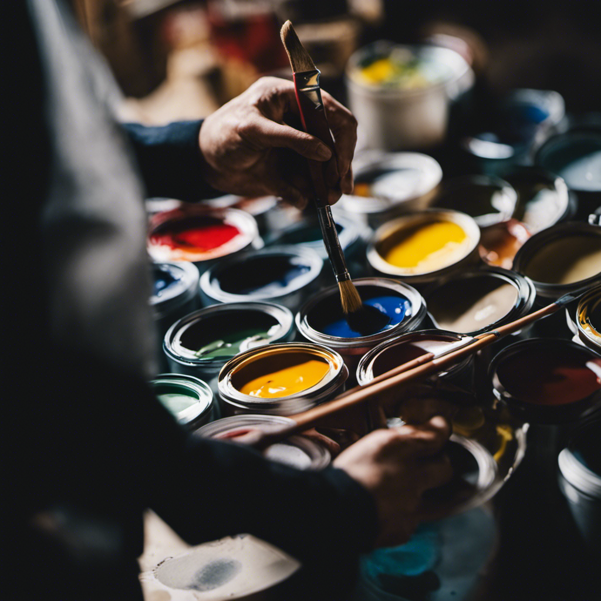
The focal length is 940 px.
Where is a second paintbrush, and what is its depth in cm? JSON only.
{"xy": [317, 168], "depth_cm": 61.4}
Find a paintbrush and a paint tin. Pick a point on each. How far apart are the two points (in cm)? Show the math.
Paintbrush: pixel (400, 378), depth ≈ 53.5 cm
Paint tin: pixel (279, 450), depth ≈ 55.5 cm
Difference in the image plane ≈ 8.2 cm
Depth difference = 55.5 - 53.5 = 2.0 cm
Total distance = √(difference in the image plane² + depth difference²) = √(8.2² + 2.0²) = 8.4 cm
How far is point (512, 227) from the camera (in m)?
0.736
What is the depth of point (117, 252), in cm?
48.1
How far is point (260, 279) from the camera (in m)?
0.731
